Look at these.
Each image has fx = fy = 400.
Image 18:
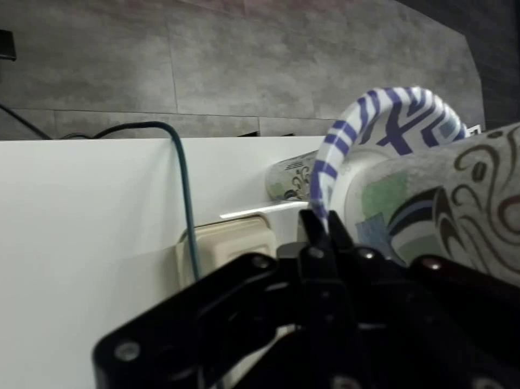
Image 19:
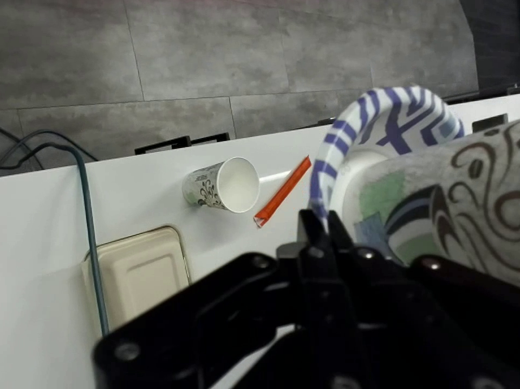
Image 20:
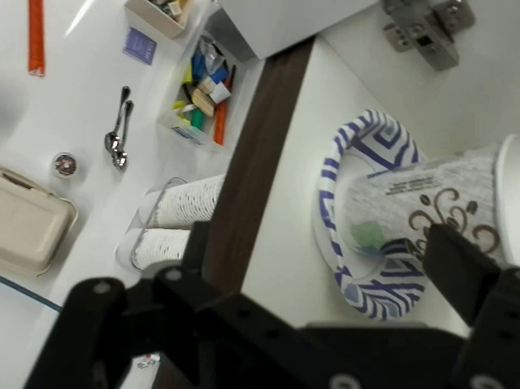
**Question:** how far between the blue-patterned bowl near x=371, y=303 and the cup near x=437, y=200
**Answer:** 79 mm.

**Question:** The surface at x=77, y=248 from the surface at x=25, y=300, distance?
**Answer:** 131 mm.

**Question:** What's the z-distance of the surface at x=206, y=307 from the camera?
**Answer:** 93 mm.

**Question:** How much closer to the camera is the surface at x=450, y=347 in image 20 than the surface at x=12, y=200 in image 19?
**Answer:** 397 mm.

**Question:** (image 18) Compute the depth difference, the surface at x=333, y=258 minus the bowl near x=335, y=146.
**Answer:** -45 mm.

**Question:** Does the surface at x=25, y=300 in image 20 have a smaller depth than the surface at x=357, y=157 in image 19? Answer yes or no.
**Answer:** No.

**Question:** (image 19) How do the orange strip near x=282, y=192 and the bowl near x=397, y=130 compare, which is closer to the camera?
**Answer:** The bowl.

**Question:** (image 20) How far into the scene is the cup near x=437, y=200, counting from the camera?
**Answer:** 250 mm.

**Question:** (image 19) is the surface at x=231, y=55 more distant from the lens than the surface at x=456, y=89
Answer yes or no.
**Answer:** No.

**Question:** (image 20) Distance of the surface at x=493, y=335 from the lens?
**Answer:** 86 mm.

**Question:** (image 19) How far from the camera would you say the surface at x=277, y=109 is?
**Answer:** 2171 mm.

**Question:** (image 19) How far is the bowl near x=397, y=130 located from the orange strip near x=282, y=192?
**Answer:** 645 mm.

